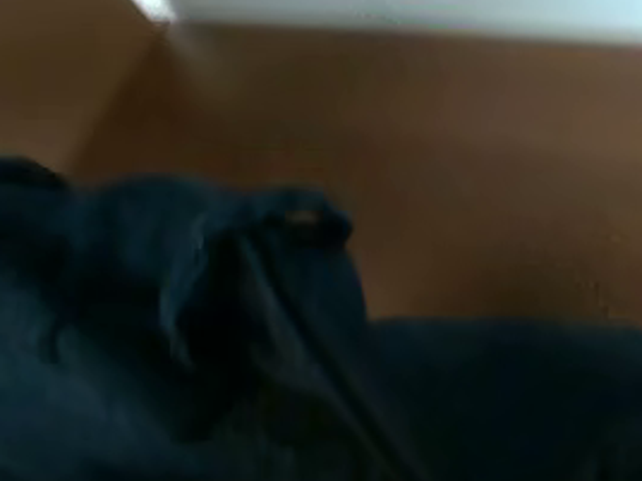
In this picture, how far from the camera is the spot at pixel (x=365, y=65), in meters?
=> 0.943
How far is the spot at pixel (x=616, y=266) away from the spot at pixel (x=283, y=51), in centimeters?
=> 55.9
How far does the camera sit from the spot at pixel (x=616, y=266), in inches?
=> 25.7
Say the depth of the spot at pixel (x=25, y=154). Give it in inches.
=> 42.8
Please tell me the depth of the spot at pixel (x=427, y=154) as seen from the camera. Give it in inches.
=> 32.4
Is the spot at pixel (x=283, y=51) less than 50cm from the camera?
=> nope
